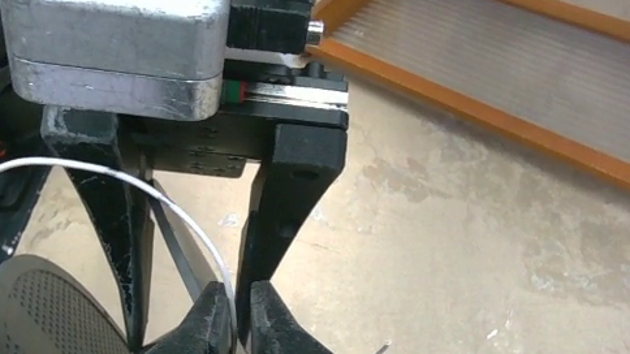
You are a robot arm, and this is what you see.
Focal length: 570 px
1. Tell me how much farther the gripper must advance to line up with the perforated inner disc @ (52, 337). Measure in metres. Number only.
0.026
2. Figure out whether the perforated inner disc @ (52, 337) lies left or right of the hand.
left
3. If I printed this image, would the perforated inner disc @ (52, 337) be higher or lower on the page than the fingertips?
lower
